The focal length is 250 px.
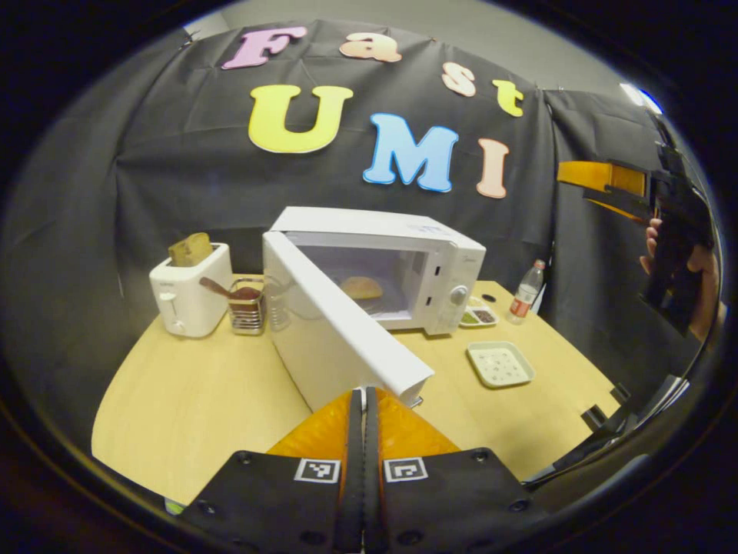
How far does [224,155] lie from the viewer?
1.886ft

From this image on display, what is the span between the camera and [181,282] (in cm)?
37.5

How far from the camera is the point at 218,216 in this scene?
65.3cm

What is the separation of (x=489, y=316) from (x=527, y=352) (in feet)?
0.62

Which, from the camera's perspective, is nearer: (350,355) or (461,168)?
(350,355)

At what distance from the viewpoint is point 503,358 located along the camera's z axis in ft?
1.72

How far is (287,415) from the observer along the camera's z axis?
0.32 metres

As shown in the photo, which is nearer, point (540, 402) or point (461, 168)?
point (540, 402)

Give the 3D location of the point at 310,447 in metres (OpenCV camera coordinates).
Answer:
(-0.023, 0.078, 0.074)

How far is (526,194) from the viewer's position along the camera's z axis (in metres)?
0.93

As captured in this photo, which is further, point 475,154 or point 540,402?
point 475,154

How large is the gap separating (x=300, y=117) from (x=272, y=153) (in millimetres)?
172

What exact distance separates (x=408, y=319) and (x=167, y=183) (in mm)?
875

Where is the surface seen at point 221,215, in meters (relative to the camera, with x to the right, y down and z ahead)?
(-0.464, -0.226, 0.656)

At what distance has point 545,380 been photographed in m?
0.44

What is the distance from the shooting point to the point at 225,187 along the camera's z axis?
0.62m

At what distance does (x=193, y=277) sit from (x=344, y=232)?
0.31 m
